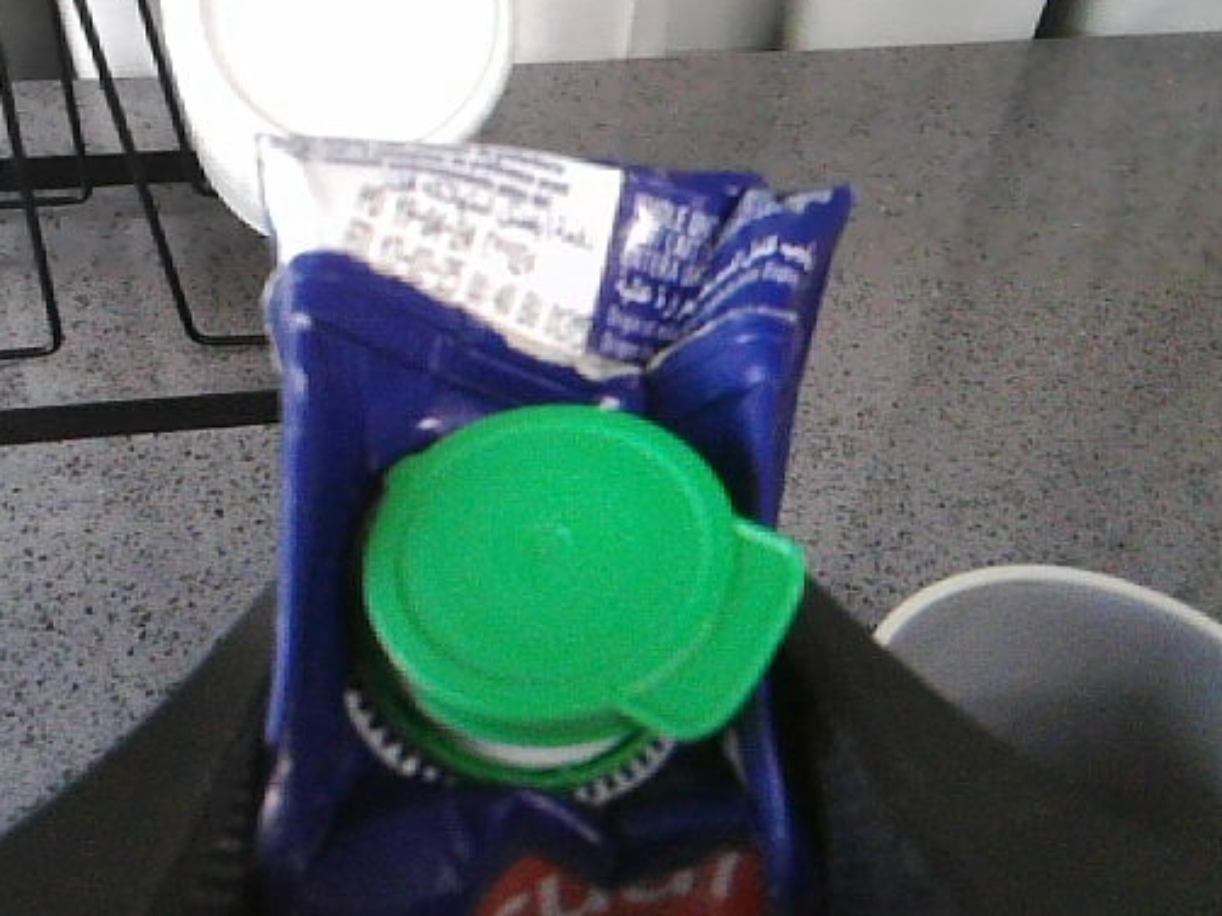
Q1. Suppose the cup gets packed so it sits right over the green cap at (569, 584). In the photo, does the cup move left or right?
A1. left

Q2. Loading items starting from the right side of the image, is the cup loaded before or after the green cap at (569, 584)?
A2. before

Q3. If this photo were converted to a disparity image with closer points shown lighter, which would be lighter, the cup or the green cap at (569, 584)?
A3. the green cap

